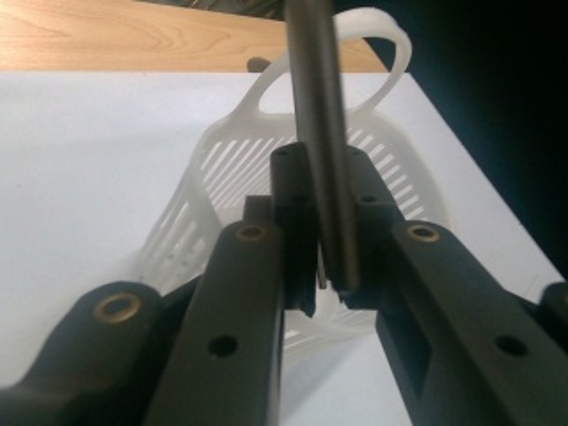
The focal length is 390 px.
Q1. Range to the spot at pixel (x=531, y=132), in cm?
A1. 50.8 centimetres or so.

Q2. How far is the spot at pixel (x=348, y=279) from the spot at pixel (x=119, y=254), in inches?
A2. Approximately 5.6 inches.

